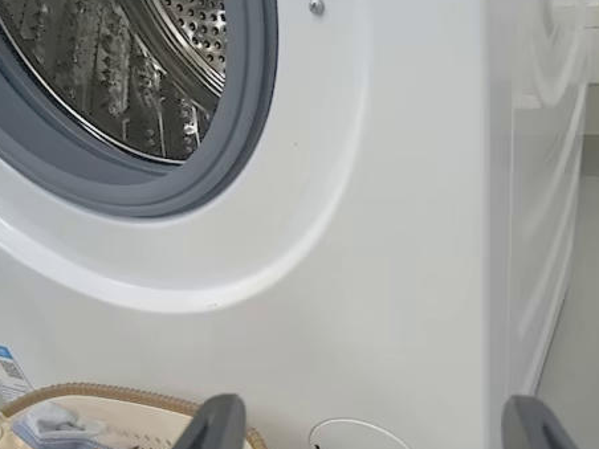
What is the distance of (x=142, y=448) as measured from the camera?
1.976 feet

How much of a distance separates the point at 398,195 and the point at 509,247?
9.8 cm

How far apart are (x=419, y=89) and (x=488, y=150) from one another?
4.8 centimetres

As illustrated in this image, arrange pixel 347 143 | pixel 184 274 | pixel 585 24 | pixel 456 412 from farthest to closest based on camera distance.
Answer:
1. pixel 585 24
2. pixel 184 274
3. pixel 456 412
4. pixel 347 143

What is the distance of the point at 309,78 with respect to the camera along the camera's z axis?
0.392 meters

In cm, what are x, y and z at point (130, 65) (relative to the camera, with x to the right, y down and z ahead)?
(-16.5, -15.4, 68.1)

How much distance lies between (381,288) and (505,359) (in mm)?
116

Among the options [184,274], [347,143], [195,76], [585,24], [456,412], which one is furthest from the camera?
[195,76]

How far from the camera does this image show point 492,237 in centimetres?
37.7

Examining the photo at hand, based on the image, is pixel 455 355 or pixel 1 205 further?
pixel 1 205

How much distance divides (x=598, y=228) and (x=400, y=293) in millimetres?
613

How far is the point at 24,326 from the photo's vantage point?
0.655 metres

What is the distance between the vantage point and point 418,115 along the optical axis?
0.352 meters

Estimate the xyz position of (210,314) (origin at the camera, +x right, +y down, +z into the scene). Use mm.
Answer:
(-70, 72, 515)

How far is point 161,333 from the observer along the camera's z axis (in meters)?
0.558

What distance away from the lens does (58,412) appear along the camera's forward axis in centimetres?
52.6

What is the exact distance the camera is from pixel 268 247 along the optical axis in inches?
18.51

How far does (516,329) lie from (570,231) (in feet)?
1.014

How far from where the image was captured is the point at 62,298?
23.53 inches

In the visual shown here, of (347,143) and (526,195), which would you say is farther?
(526,195)

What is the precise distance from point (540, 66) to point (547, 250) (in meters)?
0.222

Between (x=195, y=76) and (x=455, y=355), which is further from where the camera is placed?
(x=195, y=76)

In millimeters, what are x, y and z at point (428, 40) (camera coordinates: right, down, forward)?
(64, -90, 330)
